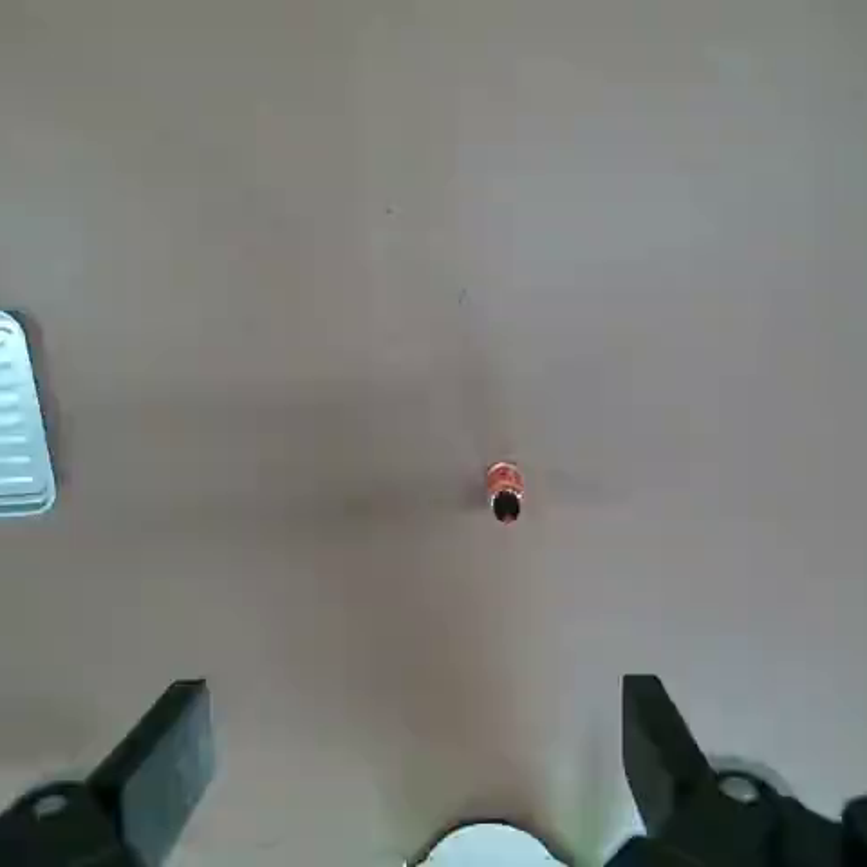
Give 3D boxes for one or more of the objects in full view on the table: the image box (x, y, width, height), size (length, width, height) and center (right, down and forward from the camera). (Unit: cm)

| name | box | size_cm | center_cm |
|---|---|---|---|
| small red battery | [486, 462, 38, 62] | [2.9, 2.9, 9.2] | [6.3, 5.0, 62.4] |

